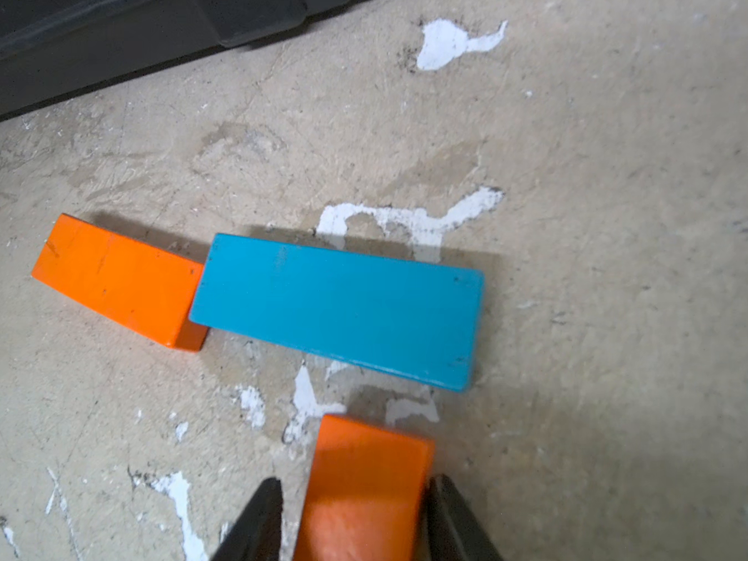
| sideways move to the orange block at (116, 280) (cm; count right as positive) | -8.9 |
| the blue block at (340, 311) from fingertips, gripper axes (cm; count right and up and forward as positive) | (-0.4, 3.5, 2.9) |
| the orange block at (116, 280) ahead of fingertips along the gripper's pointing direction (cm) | 6.4 |
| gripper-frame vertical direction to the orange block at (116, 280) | up |
